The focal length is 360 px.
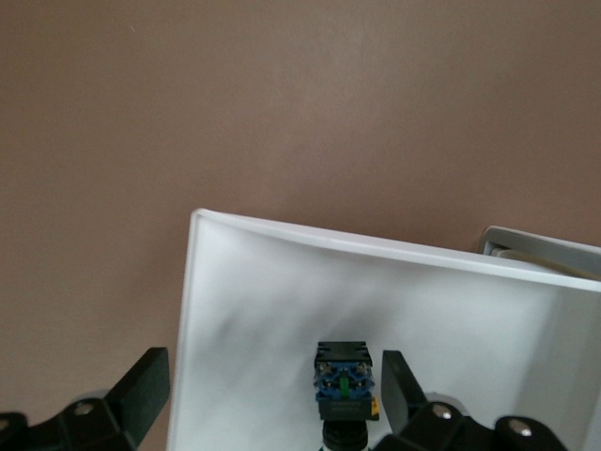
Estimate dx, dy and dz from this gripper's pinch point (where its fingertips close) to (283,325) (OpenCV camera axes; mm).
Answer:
(-3, 10, 92)

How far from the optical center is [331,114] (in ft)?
0.976

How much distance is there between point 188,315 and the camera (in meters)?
0.248

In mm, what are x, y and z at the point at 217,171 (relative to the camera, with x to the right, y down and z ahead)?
(-72, -47, 308)

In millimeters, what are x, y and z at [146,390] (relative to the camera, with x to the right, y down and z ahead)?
(-56, 58, 128)

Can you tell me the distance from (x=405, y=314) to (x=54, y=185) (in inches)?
12.20

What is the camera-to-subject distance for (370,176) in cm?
30.3

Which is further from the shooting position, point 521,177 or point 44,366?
point 44,366

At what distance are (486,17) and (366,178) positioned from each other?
15.6cm

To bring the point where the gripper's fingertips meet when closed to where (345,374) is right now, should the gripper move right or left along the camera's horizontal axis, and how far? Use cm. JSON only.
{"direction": "right", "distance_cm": 3.6}

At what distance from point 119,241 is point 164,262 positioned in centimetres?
4.4

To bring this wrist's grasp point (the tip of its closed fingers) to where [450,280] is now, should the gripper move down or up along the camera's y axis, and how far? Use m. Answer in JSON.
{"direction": "up", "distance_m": 0.026}

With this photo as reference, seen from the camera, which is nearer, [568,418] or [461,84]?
[568,418]

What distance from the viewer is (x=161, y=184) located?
0.312 metres

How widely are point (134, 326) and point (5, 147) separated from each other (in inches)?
7.56

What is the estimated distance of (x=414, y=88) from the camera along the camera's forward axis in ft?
0.958

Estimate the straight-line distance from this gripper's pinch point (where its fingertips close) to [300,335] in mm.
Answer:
96

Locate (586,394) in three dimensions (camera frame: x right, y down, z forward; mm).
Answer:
(164, 97, 209)

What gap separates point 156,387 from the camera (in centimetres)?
13.7

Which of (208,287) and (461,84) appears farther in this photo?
(461,84)

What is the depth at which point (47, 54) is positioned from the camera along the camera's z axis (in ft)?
0.986

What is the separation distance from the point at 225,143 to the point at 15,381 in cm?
30.5

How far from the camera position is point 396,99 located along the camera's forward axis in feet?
0.964

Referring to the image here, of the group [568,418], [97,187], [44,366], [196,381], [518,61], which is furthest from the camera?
[44,366]

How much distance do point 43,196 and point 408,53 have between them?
0.334m

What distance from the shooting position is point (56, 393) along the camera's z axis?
1.129 feet

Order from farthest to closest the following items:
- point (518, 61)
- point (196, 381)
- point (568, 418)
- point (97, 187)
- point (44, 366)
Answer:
point (44, 366)
point (97, 187)
point (518, 61)
point (196, 381)
point (568, 418)
